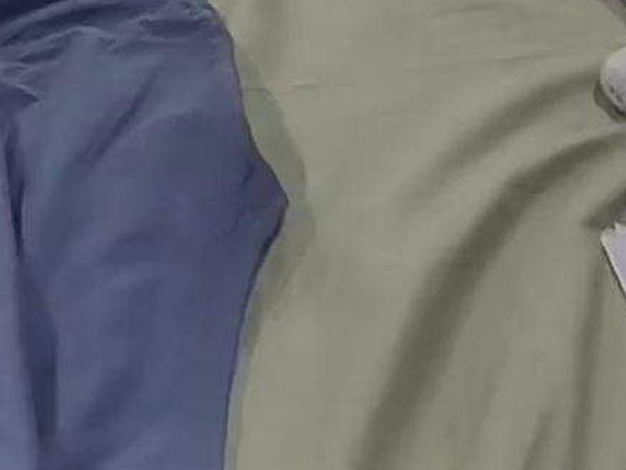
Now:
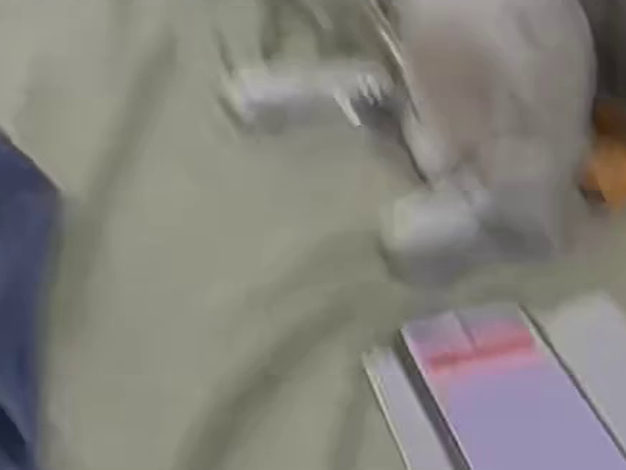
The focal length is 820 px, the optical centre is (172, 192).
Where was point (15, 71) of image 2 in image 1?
out of view
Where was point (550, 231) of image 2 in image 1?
out of view
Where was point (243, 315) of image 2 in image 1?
[447, 160]
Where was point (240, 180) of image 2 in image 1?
[420, 0]
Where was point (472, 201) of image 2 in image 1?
out of view
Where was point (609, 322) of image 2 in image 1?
out of view
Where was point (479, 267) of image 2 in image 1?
out of view
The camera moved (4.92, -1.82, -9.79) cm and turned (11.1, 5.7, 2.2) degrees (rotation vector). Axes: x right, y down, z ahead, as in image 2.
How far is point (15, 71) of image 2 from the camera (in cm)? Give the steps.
Same point in image 1: out of view, so can't triangulate
Estimated depth ≈ 81.6 cm
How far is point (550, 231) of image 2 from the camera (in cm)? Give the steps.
Same point in image 1: out of view, so can't triangulate
Estimated depth ≈ 49.1 cm
